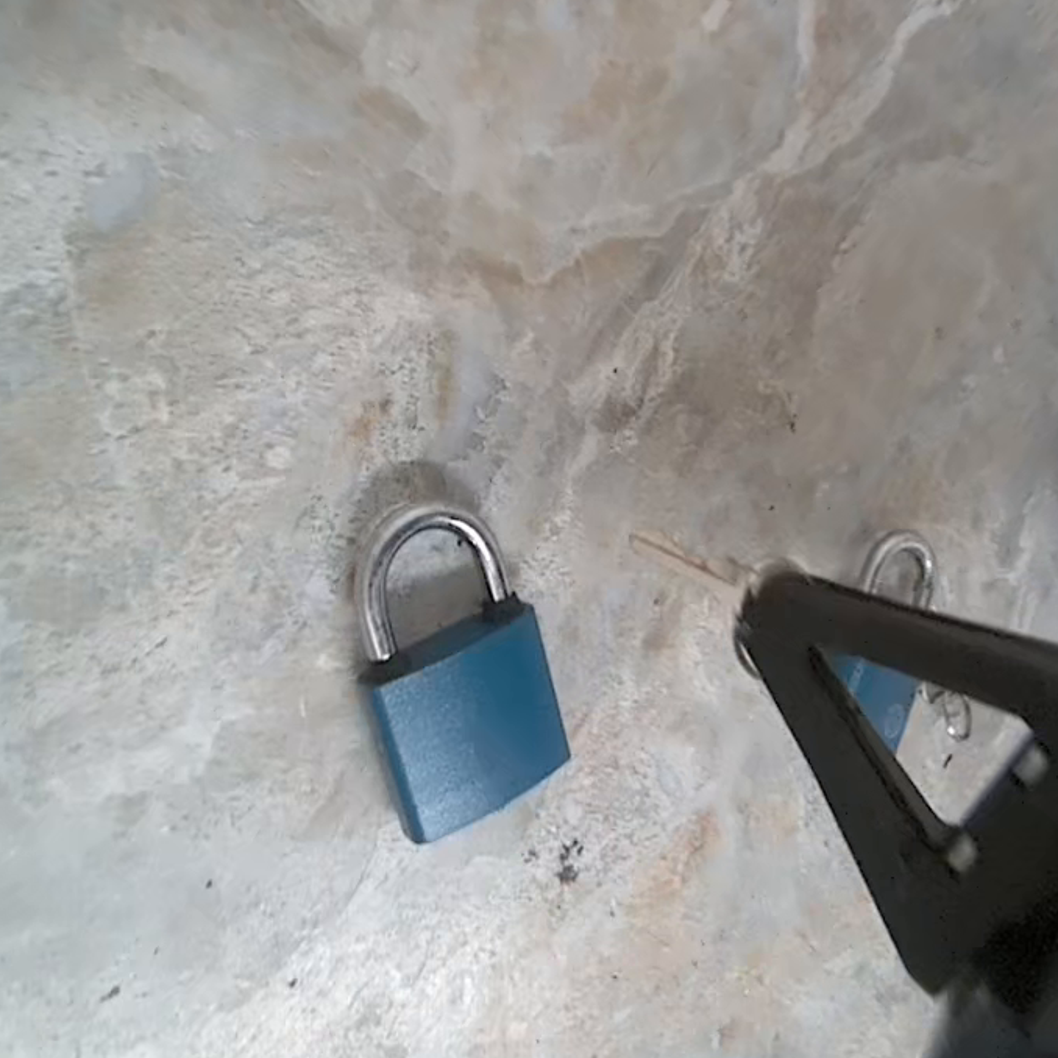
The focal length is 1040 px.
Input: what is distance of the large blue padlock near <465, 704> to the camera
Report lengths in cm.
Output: 24.0 cm
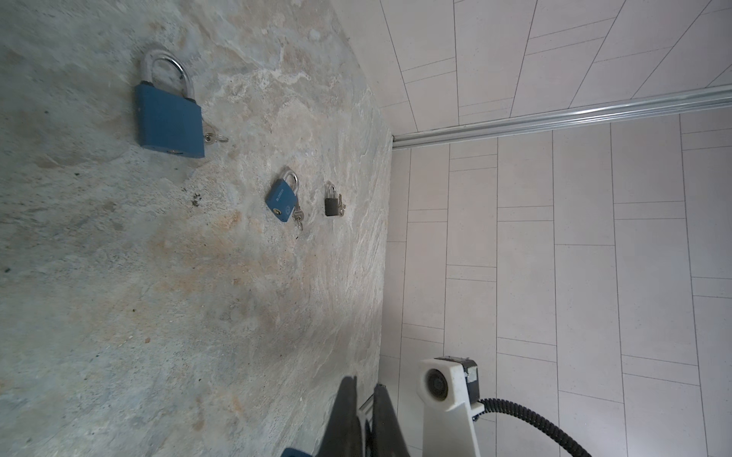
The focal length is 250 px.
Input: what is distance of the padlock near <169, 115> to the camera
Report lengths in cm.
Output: 19.2 cm
